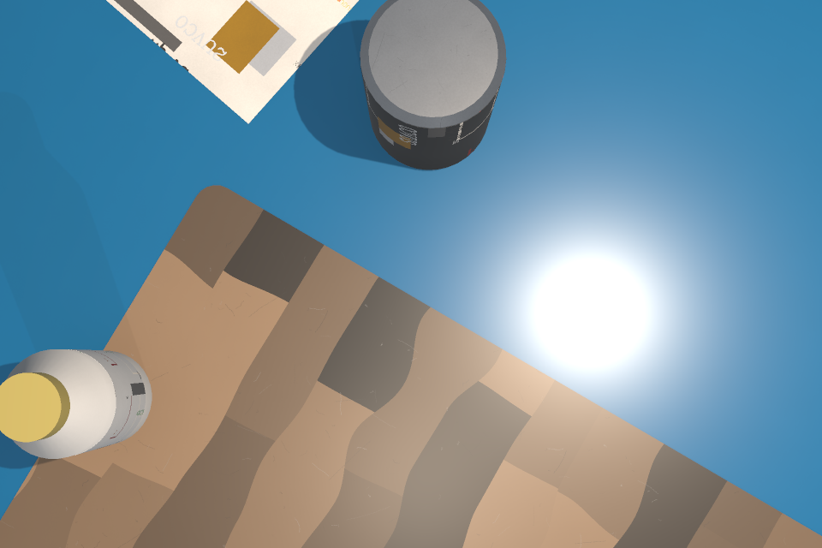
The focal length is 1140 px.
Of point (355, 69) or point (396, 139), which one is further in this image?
point (355, 69)

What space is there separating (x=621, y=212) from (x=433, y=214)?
10.3 cm

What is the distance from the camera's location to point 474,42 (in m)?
0.51

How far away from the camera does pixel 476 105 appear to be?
0.51 meters

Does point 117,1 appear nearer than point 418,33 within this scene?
No

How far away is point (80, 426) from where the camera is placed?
518mm

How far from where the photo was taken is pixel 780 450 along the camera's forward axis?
0.62 meters

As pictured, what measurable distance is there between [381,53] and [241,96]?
147 mm

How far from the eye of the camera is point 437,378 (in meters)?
0.62

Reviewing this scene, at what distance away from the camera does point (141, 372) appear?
0.61 meters

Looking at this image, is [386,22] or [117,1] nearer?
[386,22]

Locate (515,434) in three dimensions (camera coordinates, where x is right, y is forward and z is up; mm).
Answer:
(56, 617, -87)

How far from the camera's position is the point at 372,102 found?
1.740 ft

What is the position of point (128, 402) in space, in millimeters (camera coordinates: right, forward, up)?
(-141, 569, -64)

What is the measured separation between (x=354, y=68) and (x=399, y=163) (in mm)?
59

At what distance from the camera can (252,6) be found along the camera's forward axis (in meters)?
0.64

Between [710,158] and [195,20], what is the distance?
0.30 m
